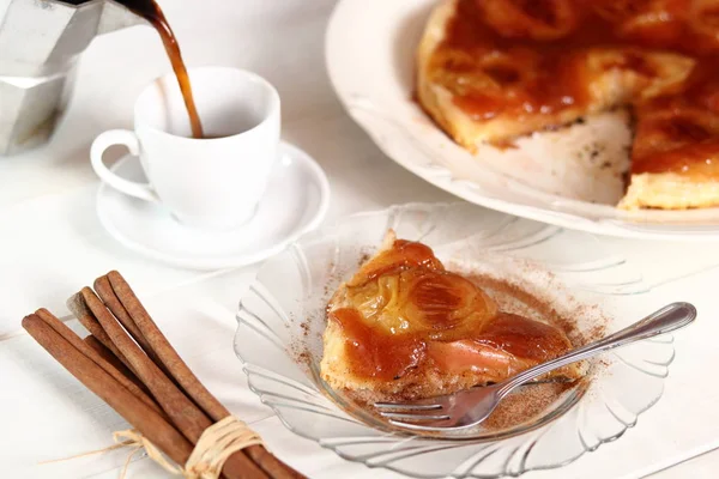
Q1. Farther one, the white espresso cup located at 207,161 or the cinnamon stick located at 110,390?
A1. white espresso cup

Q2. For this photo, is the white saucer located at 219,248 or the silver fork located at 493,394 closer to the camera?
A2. silver fork

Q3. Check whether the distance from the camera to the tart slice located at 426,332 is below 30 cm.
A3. No

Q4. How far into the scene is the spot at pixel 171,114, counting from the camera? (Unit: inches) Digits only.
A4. 27

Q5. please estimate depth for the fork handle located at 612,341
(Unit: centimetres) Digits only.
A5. 58

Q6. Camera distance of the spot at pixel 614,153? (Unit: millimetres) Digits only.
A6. 789

